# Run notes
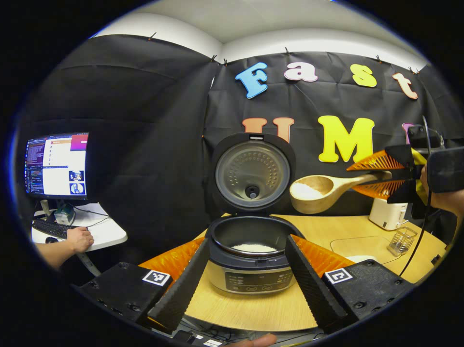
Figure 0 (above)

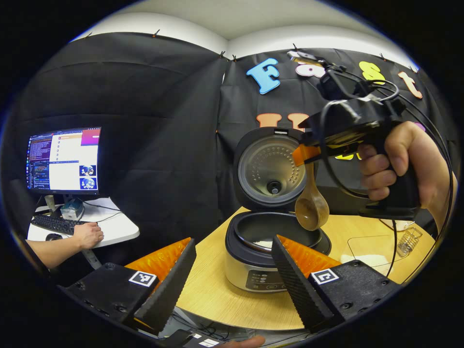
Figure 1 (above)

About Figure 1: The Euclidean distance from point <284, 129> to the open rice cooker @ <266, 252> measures 11.5 inches.
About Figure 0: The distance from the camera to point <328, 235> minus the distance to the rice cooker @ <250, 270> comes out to 12.2 inches.
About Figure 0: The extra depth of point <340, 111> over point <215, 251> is 15.0 inches.
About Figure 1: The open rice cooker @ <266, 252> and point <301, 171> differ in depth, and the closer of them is the open rice cooker @ <266, 252>.
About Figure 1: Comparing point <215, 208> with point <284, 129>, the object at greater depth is point <215, 208>.
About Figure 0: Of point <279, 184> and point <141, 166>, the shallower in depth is point <279, 184>.
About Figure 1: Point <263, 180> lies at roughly 16.0 inches from the camera.
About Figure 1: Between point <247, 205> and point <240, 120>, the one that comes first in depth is point <247, 205>.
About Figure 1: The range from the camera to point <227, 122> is 37.5 inches.
